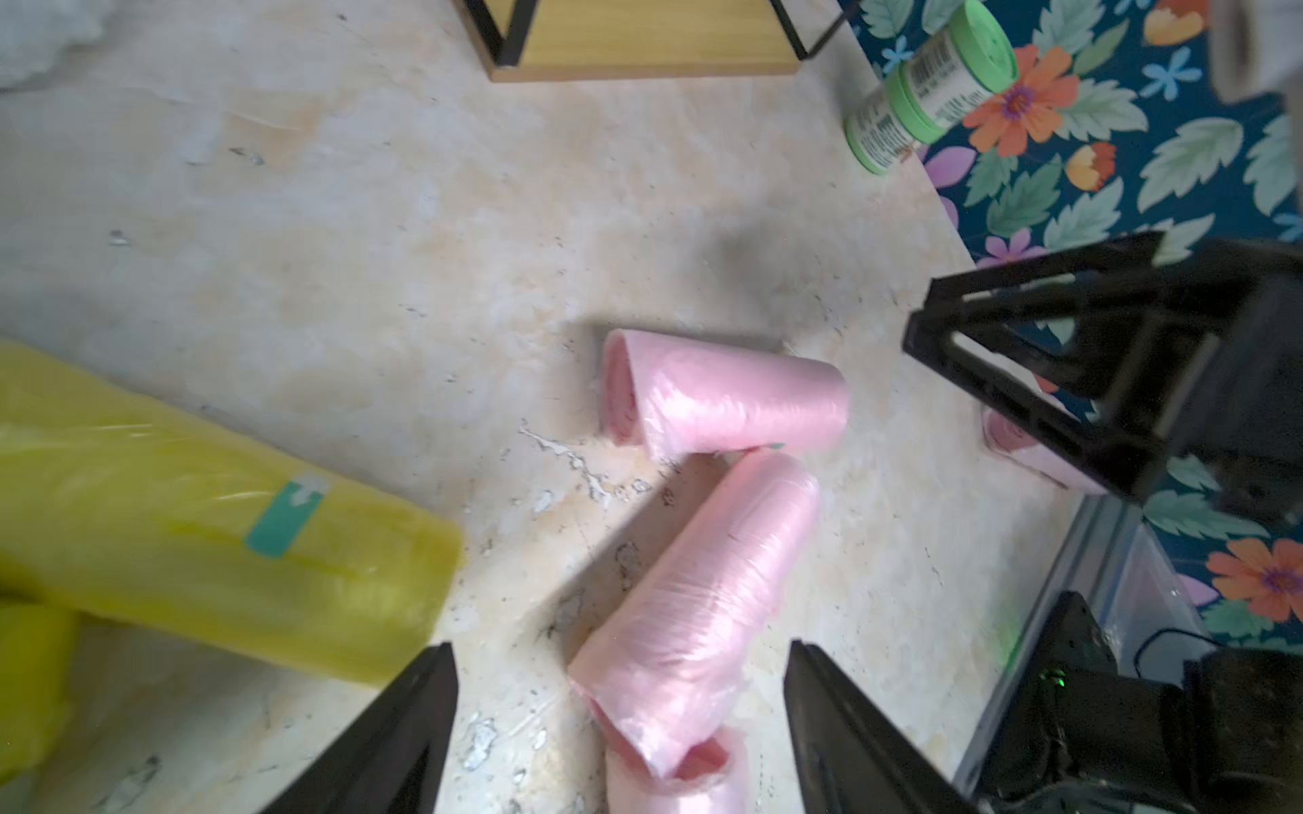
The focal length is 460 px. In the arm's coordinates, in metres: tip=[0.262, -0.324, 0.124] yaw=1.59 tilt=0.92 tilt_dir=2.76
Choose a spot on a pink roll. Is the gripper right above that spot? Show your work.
Pink roll: pixel (689, 397)
Spot straight below the gripper: (511, 630)
Offset right in the picture ≈ 0.061 m
Offset up in the picture ≈ 0.090 m
Picture right, in the arm's axes = (cos(yaw), sin(yaw)) = (cos(1.59), sin(1.59)) = (-0.019, 1.000)
Picture up, in the arm's axes = (-sin(yaw), cos(yaw)) = (-1.000, -0.019)
Move = offset right × picture right + offset up × picture up = 0.061 × (-0.019, 1.000) + 0.090 × (-1.000, -0.019) = (-0.091, 0.059) m
Target = tip + move = (0.262, -0.324) + (-0.091, 0.059) = (0.171, -0.265) m
Distance to move = √((-0.091)² + 0.059²) = 0.108 m
Lined up (within 0.02 m)? 0.108 ≥ 0.02, so no
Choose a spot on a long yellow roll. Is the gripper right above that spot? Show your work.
Long yellow roll: pixel (170, 527)
Spot straight below the gripper: (511, 630)
Offset right in the picture ≈ -0.100 m
Offset up in the picture ≈ 0.029 m
Picture right, in the arm's axes = (cos(yaw), sin(yaw)) = (cos(1.59), sin(1.59)) = (-0.019, 1.000)
Picture up, in the arm's axes = (-sin(yaw), cos(yaw)) = (-1.000, -0.019)
Move = offset right × picture right + offset up × picture up = -0.100 × (-0.019, 1.000) + 0.029 × (-1.000, -0.019) = (-0.027, -0.101) m
Target = tip + move = (0.262, -0.324) + (-0.027, -0.101) = (0.235, -0.425) m
Distance to move = √((-0.027)² + (-0.101)²) = 0.105 m
Lined up (within 0.02 m)? 0.105 ≥ 0.02, so no
